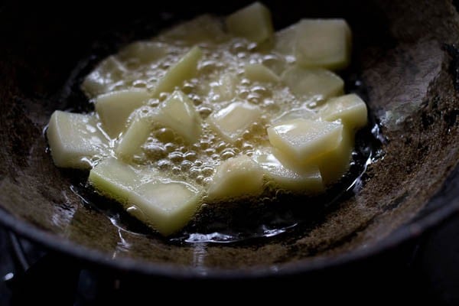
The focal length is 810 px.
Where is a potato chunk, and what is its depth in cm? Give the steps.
Pixel: (147, 194)
Opposite edges: (91, 170), (192, 215)
Size in pixels = sqrt((192 - 91)^2 + (215 - 170)^2) = 111 px
Physical size: about 4.9 cm
Distance = focal length * physical size / size in pixels = 810 * 4.9 / 111 = 35.8 cm
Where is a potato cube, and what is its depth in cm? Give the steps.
Pixel: (304, 138)
Opposite edges: (269, 139), (341, 137)
Size in pixels = sqrt((341 - 269)^2 + (139 - 137)^2) = 72 px
Physical size: about 3.2 cm
Distance = focal length * physical size / size in pixels = 810 * 3.2 / 72 = 36.0 cm
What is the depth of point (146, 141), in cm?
38.7
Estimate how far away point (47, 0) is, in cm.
43.0
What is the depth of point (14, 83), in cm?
39.2
